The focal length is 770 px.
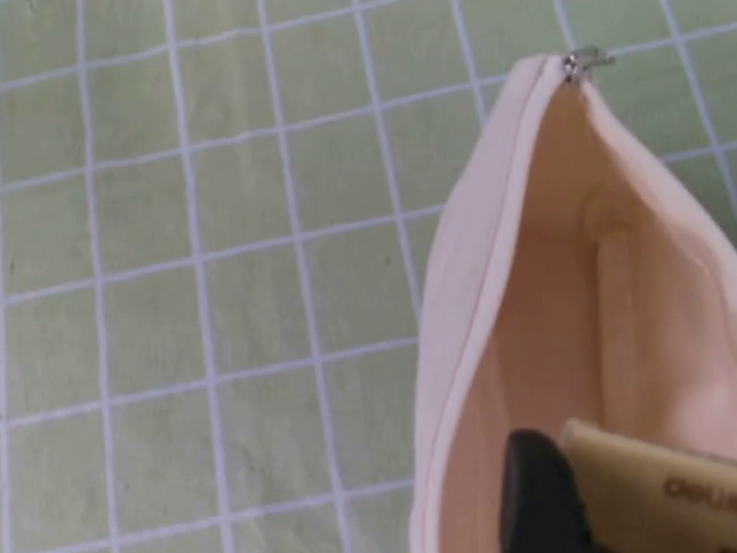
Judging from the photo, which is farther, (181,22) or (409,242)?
(181,22)

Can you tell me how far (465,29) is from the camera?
33.5 centimetres

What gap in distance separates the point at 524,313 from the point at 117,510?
168 mm

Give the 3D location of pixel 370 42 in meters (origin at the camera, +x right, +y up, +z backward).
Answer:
(0.001, 0.103, -0.338)

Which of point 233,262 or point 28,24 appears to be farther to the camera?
point 28,24

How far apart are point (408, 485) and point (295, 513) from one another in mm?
42

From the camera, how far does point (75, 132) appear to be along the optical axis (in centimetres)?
33.9

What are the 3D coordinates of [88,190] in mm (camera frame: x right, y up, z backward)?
(-119, 37, -329)

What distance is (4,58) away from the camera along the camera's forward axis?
14.06 inches

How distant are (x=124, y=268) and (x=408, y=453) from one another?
13.8 centimetres

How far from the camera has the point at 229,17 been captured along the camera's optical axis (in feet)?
1.150

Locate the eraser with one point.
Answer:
[671,500]

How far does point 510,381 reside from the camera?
28.2 centimetres

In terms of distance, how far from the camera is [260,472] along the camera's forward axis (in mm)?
282

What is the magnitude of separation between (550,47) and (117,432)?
23.5 cm

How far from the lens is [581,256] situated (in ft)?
0.958

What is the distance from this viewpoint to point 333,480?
277mm
